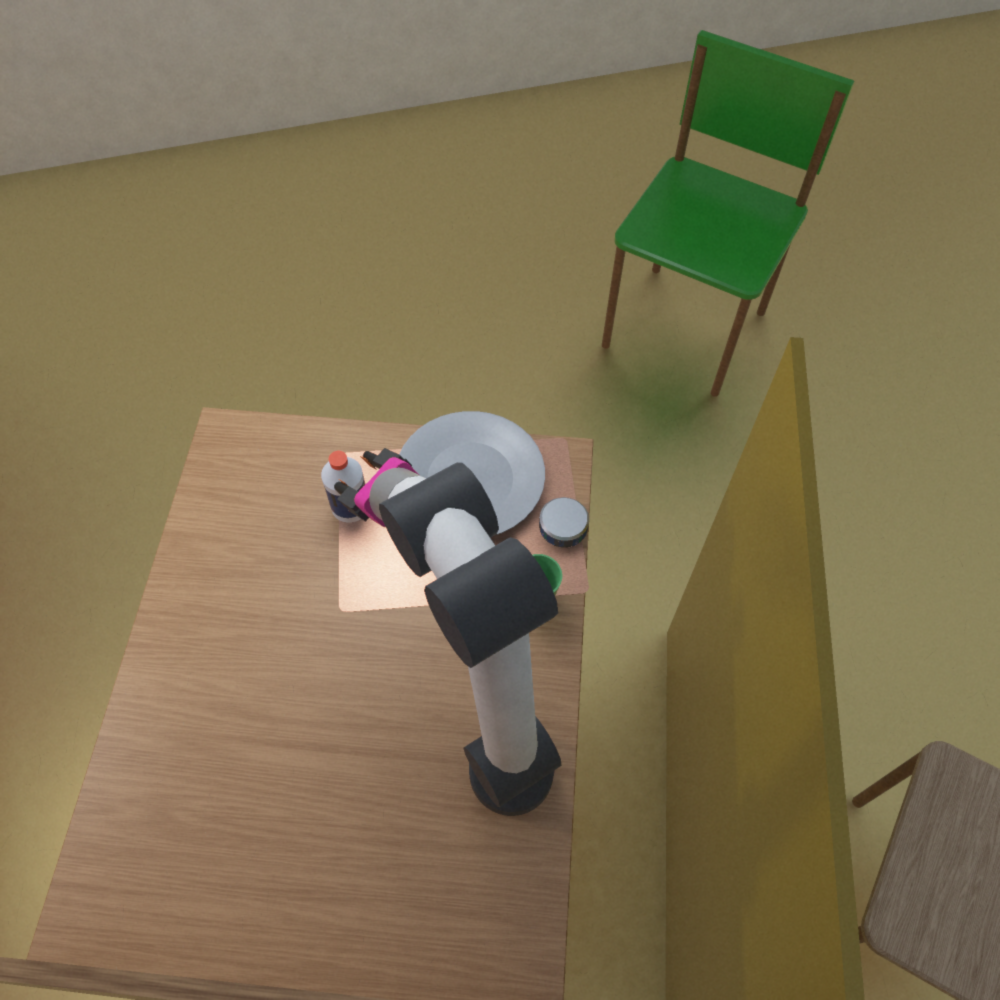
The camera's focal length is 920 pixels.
the can at <564, 522> depth estimate:
5.2 feet
viewer distance to the bottle at <348, 475>:
5.0 feet
closer: the spot at pixel <918, 199> or the spot at pixel <562, 531>:
the spot at pixel <562, 531>
distance camera to the spot at pixel <294, 245>:
10.5 feet
depth reading for the spot at pixel <429, 522>:
3.4 feet
the bottle at <348, 475> to the can at <564, 522> dist:
1.2 feet
